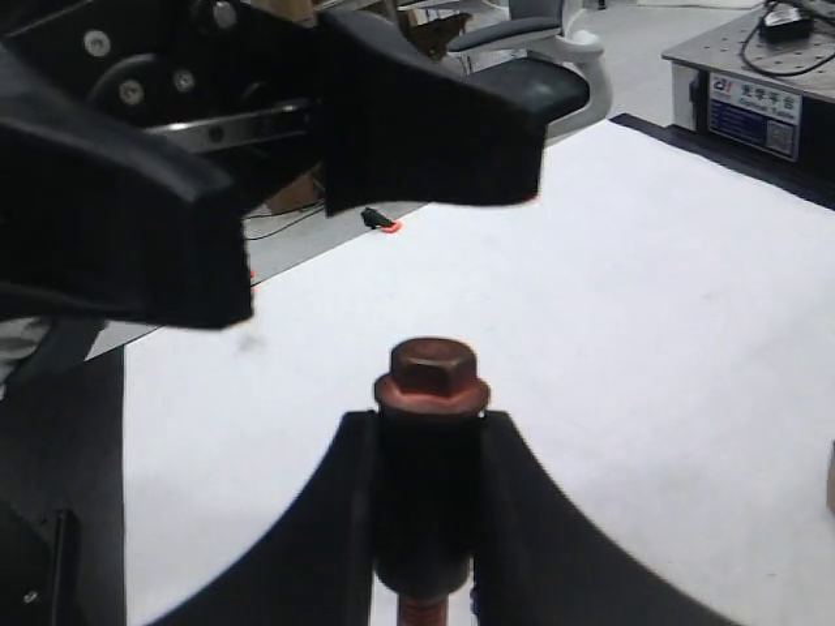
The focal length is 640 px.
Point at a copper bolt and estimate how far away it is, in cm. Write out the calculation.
Position in the image: (433, 381)
Opposite edges: (431, 338), (431, 416)
Size in pixels = 416 - 338 = 78 px
Real size ~ 1.3 cm
Depth = focal length * real size / size in pixels = 640 * 1.3 / 78 = 10.7 cm
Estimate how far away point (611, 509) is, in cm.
37.5
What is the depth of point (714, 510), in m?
0.36
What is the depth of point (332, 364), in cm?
54.7
